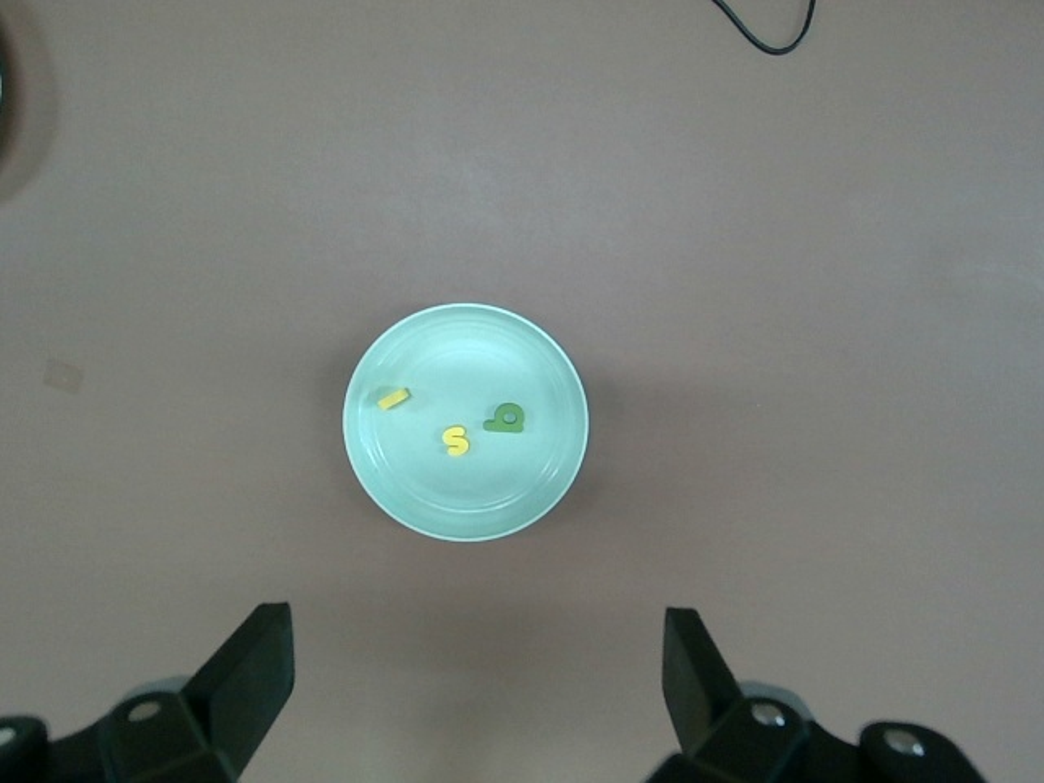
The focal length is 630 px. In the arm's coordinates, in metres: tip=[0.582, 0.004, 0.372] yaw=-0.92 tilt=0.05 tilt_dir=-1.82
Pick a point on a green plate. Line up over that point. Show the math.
Green plate: pixel (539, 473)
Spot straight below the gripper: (496, 398)
Error right in the image ≈ 0.035 m
Error up in the image ≈ -0.066 m
Image right, in the arm's axes = (cos(yaw), sin(yaw)) = (cos(-0.92), sin(-0.92)) = (0.606, -0.796)
Image up, in the arm's axes = (-sin(yaw), cos(yaw)) = (0.796, 0.606)
Move = error right × image right + error up × image up = 0.035 × (0.606, -0.796) + (-0.066) × (0.796, 0.606) = (-0.031, -0.068) m
Goal = tip + move = (0.582, 0.004) + (-0.031, -0.068) = (0.551, -0.064) m
Distance to move = √((-0.031)² + (-0.068)²) = 0.075 m
Lined up before moving (within 0.02 m)? 0.075 ≥ 0.02, so no
